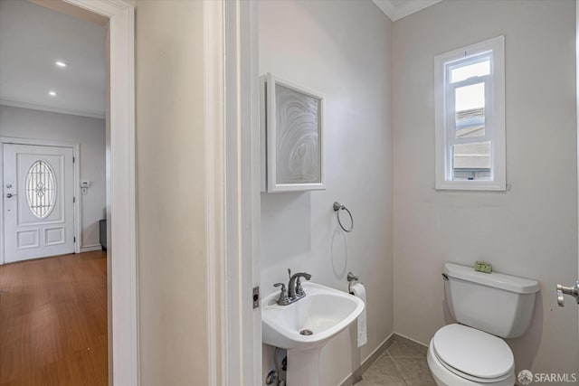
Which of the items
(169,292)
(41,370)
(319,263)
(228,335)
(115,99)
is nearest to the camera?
(228,335)

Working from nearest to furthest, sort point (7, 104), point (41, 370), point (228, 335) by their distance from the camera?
point (228, 335)
point (41, 370)
point (7, 104)

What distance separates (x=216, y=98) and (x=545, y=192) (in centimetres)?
204

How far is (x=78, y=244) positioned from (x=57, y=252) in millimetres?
322

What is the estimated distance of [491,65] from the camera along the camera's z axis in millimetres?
1924

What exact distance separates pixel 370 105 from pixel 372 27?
0.60 meters

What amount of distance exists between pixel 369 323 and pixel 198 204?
1785 mm

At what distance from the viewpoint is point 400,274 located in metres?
2.37

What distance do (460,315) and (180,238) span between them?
75.2 inches

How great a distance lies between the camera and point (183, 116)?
921mm

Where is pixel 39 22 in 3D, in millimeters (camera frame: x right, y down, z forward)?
(-2085, -1425, 2305)

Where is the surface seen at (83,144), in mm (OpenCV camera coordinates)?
(-3887, -923, 5223)

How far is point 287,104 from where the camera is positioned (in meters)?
1.29

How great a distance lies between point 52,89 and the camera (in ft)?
12.8

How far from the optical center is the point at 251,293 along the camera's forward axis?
801mm

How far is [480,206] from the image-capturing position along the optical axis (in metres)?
1.96

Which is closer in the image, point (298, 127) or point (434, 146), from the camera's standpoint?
point (298, 127)

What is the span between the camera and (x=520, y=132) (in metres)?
1.79

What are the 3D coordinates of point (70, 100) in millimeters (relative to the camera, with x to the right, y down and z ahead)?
(-3518, -1480, 4434)

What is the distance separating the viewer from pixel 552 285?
1696mm

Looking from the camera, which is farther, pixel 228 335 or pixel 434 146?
pixel 434 146

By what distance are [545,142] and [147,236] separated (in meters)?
2.30

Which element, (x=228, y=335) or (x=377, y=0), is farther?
(x=377, y=0)
